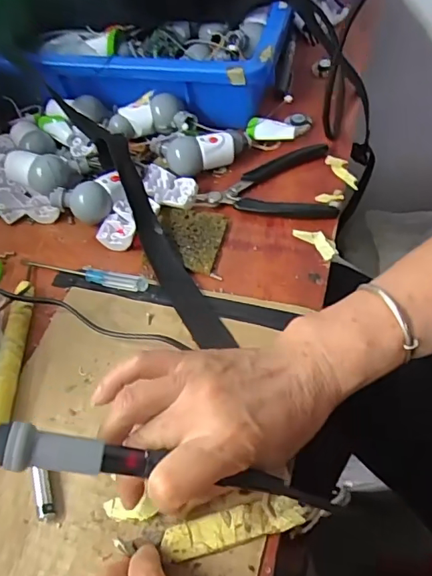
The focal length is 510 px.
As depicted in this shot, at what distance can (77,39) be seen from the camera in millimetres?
477

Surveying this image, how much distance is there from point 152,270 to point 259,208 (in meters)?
0.10

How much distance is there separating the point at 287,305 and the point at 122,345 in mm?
122

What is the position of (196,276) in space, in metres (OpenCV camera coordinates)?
(-0.016, -0.009, 0.403)

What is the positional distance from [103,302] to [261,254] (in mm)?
130

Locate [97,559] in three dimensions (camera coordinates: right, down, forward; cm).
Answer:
(-6.7, 15.3, 28.5)

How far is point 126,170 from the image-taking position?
427 mm

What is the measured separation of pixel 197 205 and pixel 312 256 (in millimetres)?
109

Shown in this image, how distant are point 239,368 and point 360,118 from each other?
1.223 ft

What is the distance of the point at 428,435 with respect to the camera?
1.550 feet

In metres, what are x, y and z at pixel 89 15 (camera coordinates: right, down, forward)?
(-0.127, -0.275, 0.517)

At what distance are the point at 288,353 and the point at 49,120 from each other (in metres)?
0.34

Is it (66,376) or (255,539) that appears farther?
(66,376)

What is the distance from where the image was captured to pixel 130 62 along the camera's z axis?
1.502ft

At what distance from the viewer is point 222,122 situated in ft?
1.63

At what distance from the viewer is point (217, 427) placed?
250 millimetres

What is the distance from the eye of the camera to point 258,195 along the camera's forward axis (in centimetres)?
44.7

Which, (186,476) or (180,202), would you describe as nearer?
(186,476)

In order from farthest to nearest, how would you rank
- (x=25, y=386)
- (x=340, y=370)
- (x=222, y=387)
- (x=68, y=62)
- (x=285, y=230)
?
1. (x=68, y=62)
2. (x=285, y=230)
3. (x=25, y=386)
4. (x=340, y=370)
5. (x=222, y=387)

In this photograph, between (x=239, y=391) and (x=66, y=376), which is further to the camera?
(x=66, y=376)

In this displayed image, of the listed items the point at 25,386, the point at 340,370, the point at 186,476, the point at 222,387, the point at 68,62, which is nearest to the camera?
the point at 186,476

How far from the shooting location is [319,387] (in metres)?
0.29

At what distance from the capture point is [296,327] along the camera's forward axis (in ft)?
1.04
